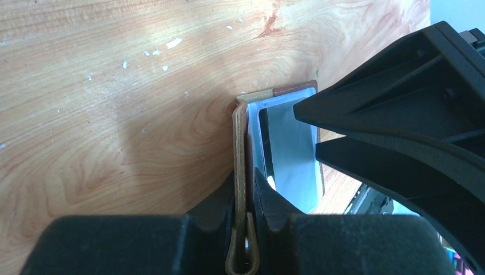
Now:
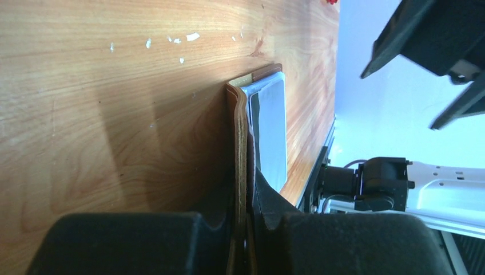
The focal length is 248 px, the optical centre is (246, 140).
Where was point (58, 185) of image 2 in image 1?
[69, 185]
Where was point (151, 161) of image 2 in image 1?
[150, 159]
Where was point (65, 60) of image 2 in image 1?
[53, 99]
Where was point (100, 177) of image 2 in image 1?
[102, 176]
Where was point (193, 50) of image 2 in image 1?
[176, 55]
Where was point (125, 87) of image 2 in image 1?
[110, 106]
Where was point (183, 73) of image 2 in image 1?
[170, 78]
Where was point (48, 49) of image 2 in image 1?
[38, 95]
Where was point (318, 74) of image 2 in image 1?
[389, 24]
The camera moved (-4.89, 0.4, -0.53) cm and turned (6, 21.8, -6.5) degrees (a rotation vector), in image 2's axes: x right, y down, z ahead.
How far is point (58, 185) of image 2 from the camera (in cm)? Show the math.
In image 1: (69, 185)
Lens distortion: small
With the camera's turn undone = (69, 185) rotated by (-6, -21.8, 6.5) degrees = (-160, 205)
Disparity in x = -160 - 58 = -218 px
Pixels from centre = -160 - 246 = -406 px
Depth = (focal length * move right - pixels from centre * move ahead) / disparity = (248 * (-4.89) - (-406) * (-0.53)) / (-218) = (-1212.72 - 215.18) / (-218) = -1427.9 / (-218) = 6.6 cm
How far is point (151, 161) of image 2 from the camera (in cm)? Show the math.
In image 1: (150, 159)
Lens distortion: small
With the camera's turn undone = (150, 159) rotated by (-6, -21.8, 6.5) degrees = (9, 174)
Disparity in x = 9 - 151 = -142 px
Pixels from centre = 9 - 246 = -237 px
Depth = (focal length * move right - pixels from centre * move ahead) / disparity = (248 * (-4.89) - (-237) * (-0.53)) / (-142) = (-1212.72 - 125.61) / (-142) = -1338.33 / (-142) = 9.4 cm
